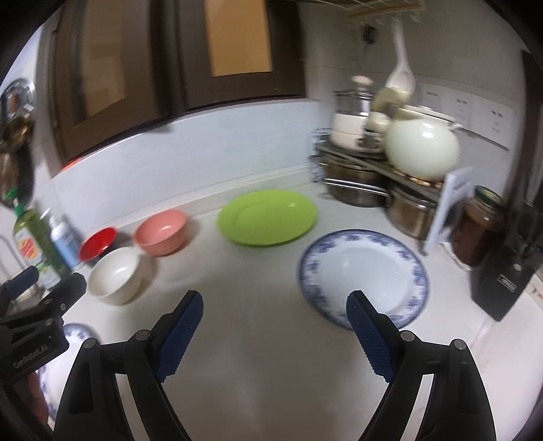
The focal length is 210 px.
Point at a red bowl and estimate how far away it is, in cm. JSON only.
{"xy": [100, 241], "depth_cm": 38.6}
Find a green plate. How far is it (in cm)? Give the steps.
Location: (266, 216)
Edges: (217, 222), (317, 213)
Size in the image = √((317 - 217)² + (222 - 213)²) = 100 px
Real size ≈ 21.7 cm
Depth = focal length · real size / size in the image = 210 · 21.7 / 100 = 45.6 cm
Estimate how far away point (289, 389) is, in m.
0.187
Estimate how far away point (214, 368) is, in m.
0.212
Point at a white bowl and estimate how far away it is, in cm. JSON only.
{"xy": [115, 277], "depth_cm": 33.1}
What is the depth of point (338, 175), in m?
0.472
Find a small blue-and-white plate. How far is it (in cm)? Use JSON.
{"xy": [342, 262], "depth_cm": 34.2}
